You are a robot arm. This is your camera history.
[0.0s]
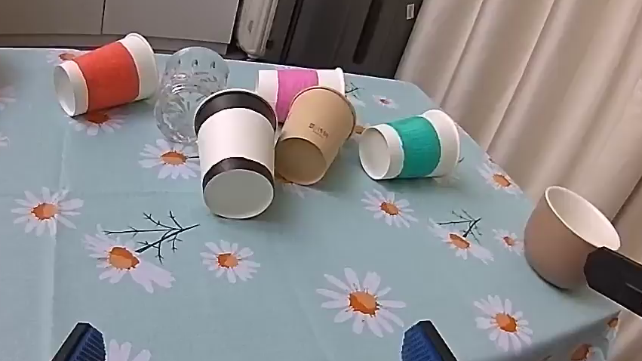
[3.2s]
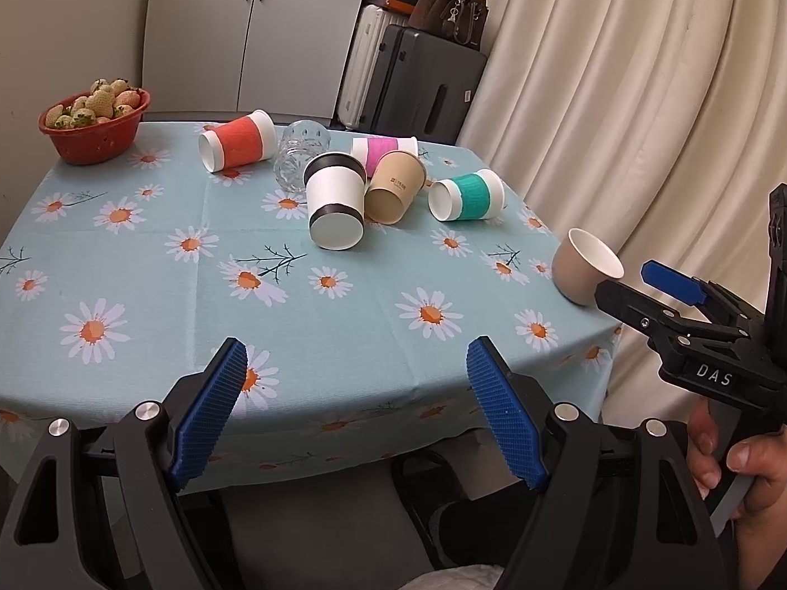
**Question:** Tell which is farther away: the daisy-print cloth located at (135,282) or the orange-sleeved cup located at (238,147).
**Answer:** orange-sleeved cup

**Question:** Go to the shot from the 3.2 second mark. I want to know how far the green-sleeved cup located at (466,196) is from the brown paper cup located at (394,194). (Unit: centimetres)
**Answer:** 11

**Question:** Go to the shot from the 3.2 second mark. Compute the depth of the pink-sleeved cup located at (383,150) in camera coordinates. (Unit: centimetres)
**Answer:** 46

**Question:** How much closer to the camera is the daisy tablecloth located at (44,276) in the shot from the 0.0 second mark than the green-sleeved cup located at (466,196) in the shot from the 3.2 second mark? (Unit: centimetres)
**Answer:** 15

